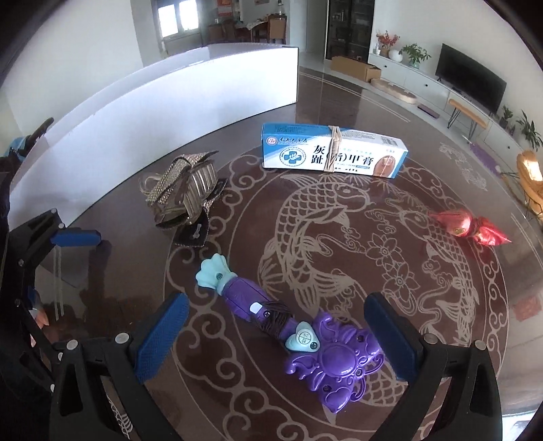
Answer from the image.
### What's the straight distance from the hair clip at column 185, row 193 over to the purple toy wand at column 339, row 363?
A: 7 centimetres
B: 29 centimetres
C: 14 centimetres
C: 14 centimetres

### Quick one: depth of point column 337, row 321?
A: 12 centimetres
B: 19 centimetres
A: 12 centimetres

### Please report the distance between the lens and the dark table at column 339, row 237.
A: 28 centimetres
B: 16 centimetres
B: 16 centimetres

### What's the distance from my viewpoint to the purple toy wand at column 339, row 363?
A: 4 centimetres
B: 9 centimetres
B: 9 centimetres

### Report the depth value at the box at column 334, row 156.
A: 5 centimetres
B: 33 centimetres
C: 10 centimetres
D: 18 centimetres
D: 18 centimetres

### I want to know how far the hair clip at column 185, row 193 is from the camera.
A: 5 centimetres
B: 8 centimetres
C: 13 centimetres
C: 13 centimetres

